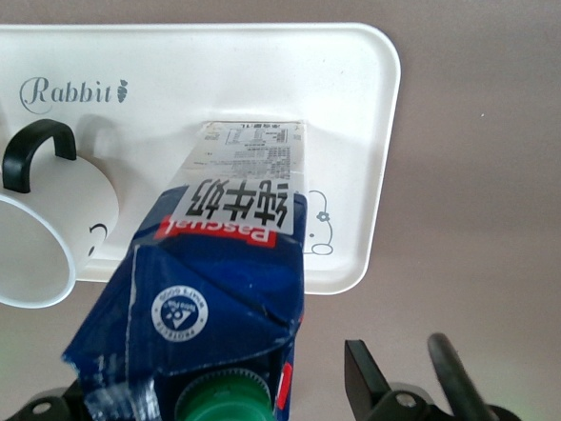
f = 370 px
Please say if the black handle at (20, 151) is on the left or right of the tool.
Left.
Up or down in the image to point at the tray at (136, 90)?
Up.
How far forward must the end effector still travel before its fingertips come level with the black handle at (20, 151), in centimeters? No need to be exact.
7 cm.
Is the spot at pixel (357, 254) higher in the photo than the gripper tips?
Yes.
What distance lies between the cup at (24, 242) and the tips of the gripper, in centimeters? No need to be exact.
21 cm.
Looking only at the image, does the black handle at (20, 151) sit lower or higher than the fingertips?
Higher.
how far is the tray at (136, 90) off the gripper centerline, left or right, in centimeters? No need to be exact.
Left: 8 cm.
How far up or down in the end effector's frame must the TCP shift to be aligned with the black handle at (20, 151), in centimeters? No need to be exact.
Up: 9 cm.
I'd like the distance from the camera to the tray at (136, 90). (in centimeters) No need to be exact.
27 cm.
